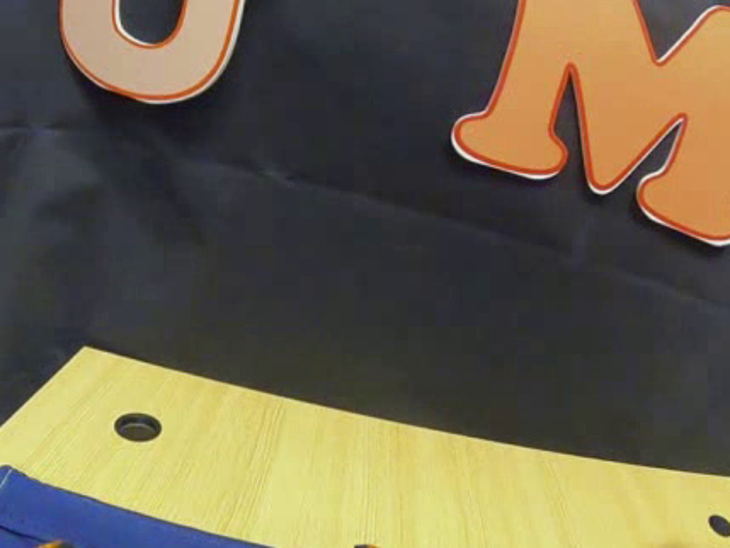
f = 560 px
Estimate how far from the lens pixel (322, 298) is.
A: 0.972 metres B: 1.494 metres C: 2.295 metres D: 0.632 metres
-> D
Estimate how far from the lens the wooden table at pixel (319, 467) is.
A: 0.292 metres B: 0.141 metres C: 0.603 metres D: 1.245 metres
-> C
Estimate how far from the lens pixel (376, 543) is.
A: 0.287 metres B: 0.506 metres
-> B
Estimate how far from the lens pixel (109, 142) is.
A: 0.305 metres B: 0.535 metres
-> B
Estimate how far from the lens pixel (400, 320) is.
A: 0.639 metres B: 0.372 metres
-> A
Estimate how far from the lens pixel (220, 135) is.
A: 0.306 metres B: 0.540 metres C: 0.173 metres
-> B
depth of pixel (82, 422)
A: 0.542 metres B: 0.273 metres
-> A
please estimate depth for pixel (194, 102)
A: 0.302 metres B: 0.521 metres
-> B
